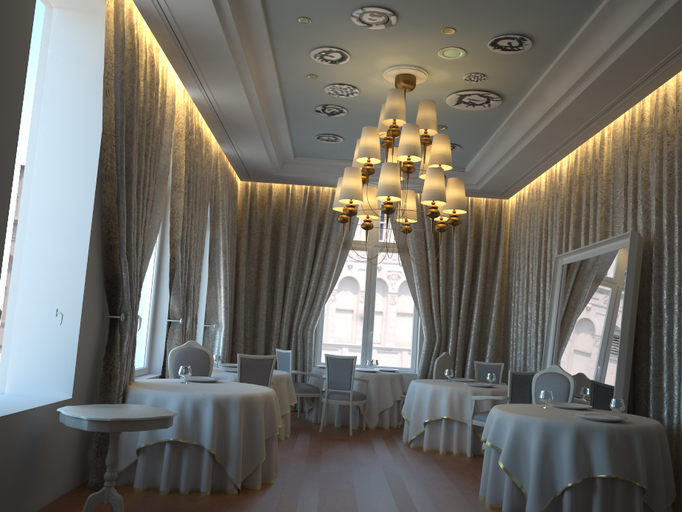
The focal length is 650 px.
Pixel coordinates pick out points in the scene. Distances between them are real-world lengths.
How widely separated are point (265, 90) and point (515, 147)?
3.56 metres

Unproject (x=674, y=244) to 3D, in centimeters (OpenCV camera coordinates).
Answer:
(325, -11, 633)

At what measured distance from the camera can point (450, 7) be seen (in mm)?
5726

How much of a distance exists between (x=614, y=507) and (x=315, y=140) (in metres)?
6.68

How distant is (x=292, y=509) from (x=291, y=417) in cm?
544

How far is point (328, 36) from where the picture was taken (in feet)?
21.2

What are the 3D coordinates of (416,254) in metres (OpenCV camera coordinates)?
(1.38, -0.03, 11.84)

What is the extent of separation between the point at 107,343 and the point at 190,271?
2.56 metres

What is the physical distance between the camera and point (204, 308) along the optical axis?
418 inches

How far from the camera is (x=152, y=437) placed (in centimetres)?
557

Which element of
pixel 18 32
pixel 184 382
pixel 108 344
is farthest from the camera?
pixel 184 382

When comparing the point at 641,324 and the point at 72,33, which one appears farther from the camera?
the point at 641,324

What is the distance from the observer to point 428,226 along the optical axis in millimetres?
11968

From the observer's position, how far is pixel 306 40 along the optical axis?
6580mm

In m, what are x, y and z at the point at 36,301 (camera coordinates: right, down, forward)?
(-2.49, 0.37, 5.40)

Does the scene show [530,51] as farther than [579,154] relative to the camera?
No

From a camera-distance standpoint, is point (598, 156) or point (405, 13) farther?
point (598, 156)

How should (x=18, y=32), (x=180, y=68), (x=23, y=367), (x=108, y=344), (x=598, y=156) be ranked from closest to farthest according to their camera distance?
(x=18, y=32), (x=23, y=367), (x=108, y=344), (x=180, y=68), (x=598, y=156)

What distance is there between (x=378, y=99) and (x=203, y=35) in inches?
106

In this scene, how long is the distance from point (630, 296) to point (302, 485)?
3674 millimetres

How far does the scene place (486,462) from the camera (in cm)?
600

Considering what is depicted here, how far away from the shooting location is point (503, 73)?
7047 millimetres

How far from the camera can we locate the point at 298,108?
8.65 meters
